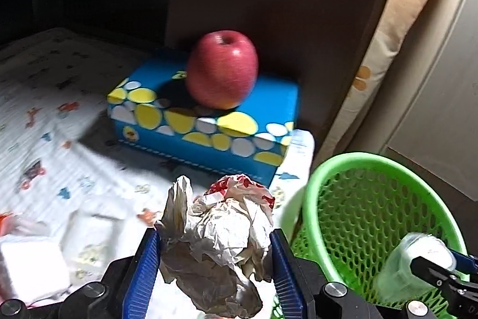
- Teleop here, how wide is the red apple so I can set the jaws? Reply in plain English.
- Close to 8.0 centimetres.
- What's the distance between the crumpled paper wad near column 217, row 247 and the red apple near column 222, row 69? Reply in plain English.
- Straight line: 22.0 centimetres.
